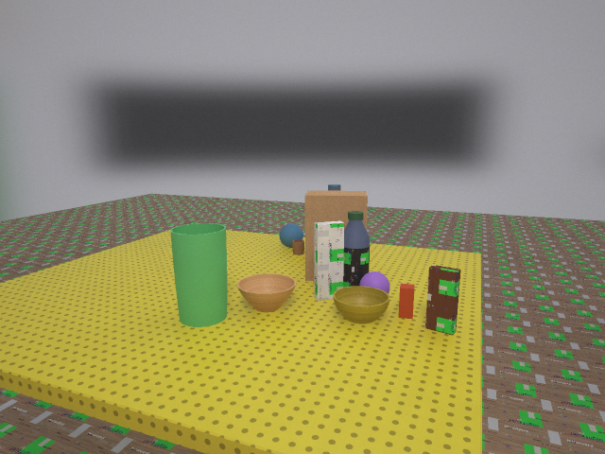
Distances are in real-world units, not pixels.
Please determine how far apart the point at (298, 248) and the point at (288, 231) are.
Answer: 3 in.
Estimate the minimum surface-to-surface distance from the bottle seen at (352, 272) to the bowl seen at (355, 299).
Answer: 2 in.
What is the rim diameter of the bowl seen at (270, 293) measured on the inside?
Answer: 4 in.
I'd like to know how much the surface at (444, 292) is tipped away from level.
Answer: 90°.
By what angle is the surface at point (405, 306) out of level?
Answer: 90°.
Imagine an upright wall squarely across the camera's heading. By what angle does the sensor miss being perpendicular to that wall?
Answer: 78°.
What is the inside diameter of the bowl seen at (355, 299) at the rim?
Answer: 4 in.
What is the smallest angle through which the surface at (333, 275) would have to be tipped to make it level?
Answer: 90°.
